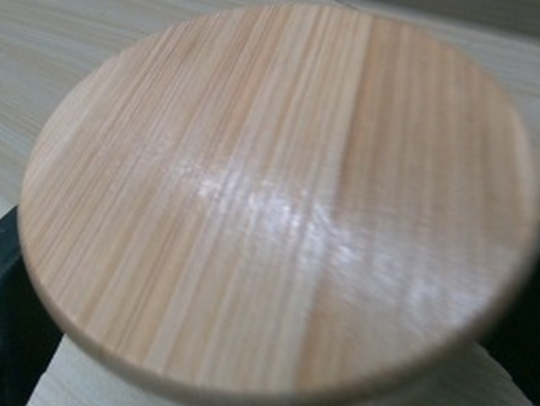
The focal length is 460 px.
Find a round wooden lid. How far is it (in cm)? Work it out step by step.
Position in the image: (279, 190)
Edges: (20, 209), (538, 209)
Apparent size = 538 − 20 = 518 px
True size ≈ 6.2 cm
Depth = focal length × true size / apparent size = 460 × 6.2 / 518 = 5.5 cm
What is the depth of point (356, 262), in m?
0.049
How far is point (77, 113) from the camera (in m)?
0.071
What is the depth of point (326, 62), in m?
0.070
